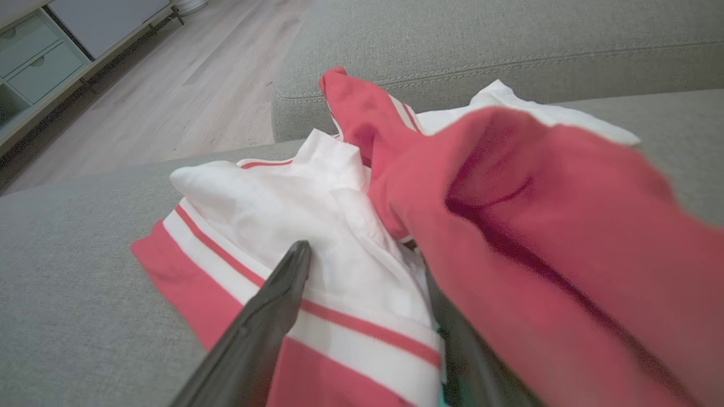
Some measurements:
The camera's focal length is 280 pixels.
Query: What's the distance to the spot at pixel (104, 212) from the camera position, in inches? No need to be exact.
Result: Around 8 in.
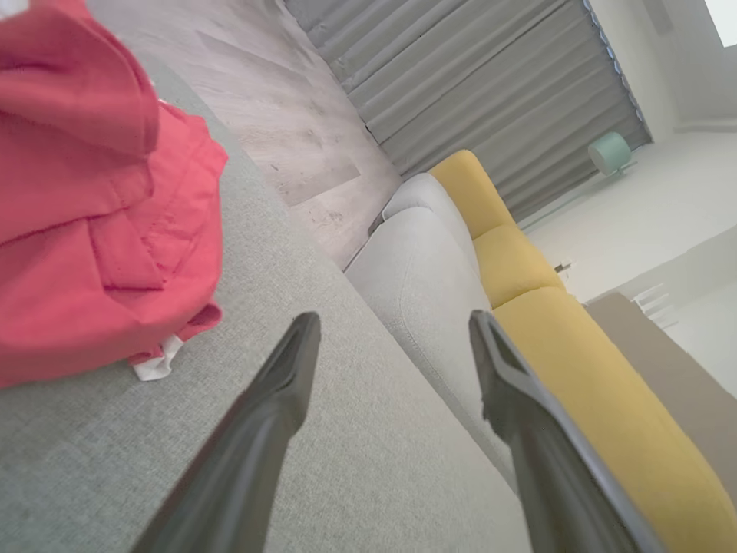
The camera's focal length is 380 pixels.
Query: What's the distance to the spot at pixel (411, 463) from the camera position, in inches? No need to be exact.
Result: Around 12 in.
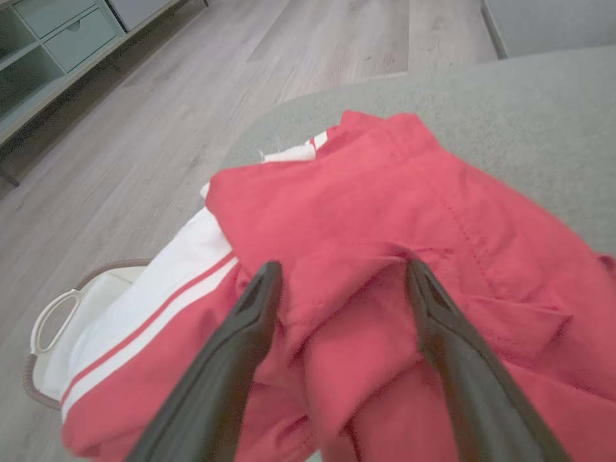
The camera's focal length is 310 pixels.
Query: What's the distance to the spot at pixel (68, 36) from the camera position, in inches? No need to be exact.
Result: Around 59 in.
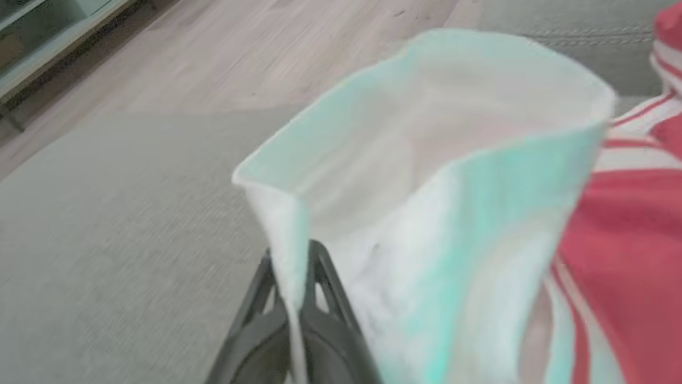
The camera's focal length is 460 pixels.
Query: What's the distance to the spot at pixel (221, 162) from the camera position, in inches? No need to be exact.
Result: Around 12 in.
